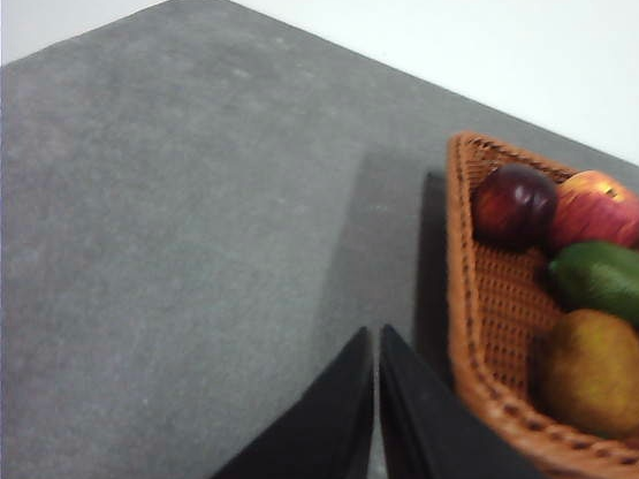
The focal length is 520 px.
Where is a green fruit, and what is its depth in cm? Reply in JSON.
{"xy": [610, 281], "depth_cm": 34.5}
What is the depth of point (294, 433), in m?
0.079
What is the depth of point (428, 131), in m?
0.581
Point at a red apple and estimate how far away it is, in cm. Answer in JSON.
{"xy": [596, 208], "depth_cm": 38.4}
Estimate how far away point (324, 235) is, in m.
0.360
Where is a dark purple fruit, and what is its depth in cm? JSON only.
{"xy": [512, 204], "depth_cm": 37.4}
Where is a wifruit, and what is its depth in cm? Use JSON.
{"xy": [596, 370], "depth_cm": 26.3}
